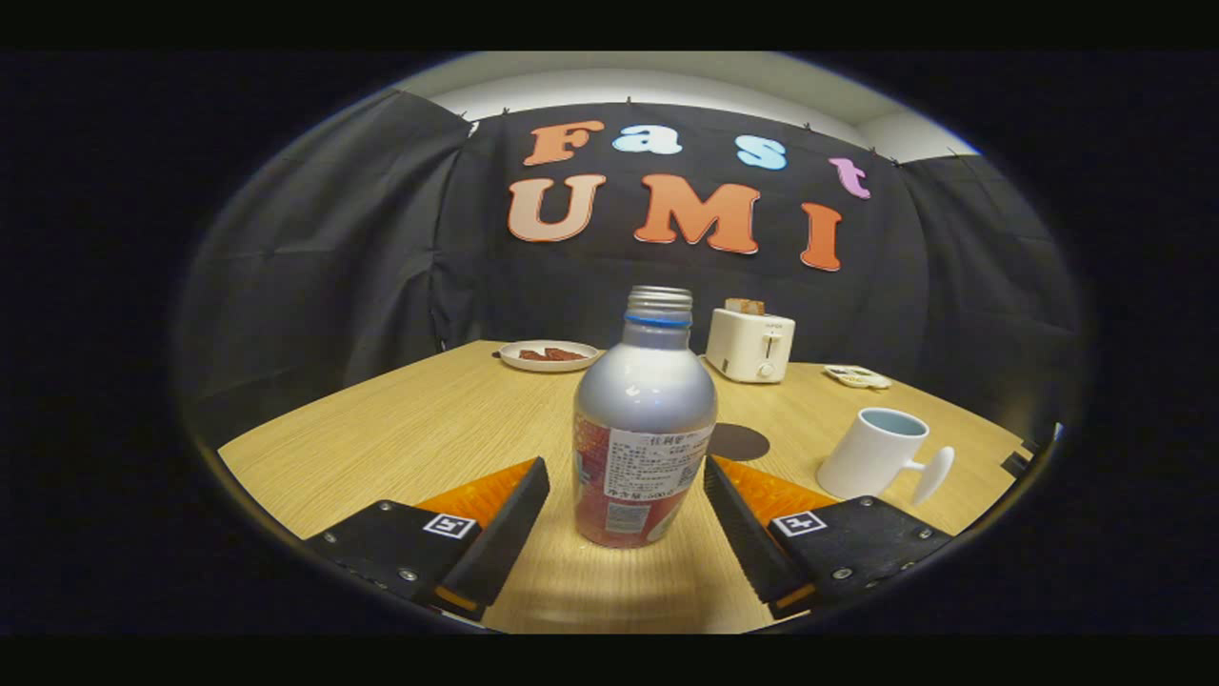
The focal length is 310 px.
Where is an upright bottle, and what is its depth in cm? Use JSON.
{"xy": [644, 429], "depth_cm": 13.1}
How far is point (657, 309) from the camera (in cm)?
13.4
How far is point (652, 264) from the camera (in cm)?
84.7
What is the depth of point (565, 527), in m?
0.188
